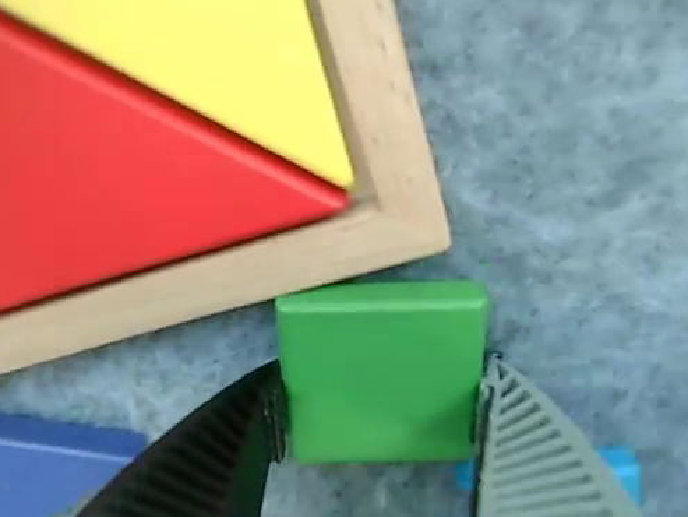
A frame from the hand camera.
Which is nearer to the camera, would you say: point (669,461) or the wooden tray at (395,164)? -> Pretty sure it's the wooden tray at (395,164).
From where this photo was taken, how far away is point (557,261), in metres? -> That's 0.122 metres.
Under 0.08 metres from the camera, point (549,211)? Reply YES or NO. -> NO.
